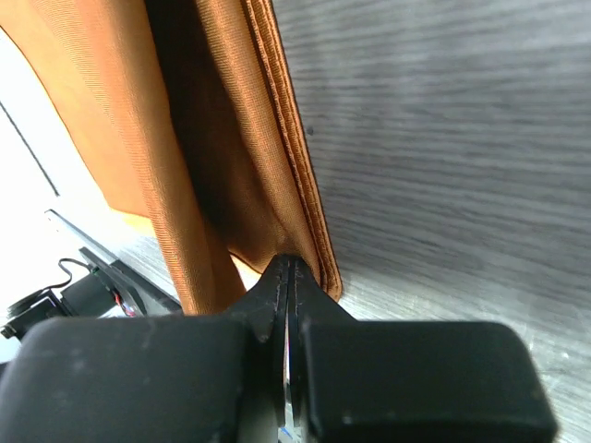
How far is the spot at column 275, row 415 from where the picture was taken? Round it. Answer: About 0.08 m
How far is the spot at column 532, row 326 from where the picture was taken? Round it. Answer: About 0.09 m
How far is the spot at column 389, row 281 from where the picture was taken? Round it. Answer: About 0.12 m
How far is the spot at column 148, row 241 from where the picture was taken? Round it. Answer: About 0.30 m
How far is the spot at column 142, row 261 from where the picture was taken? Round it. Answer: About 0.36 m
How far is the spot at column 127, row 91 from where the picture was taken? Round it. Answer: About 0.10 m
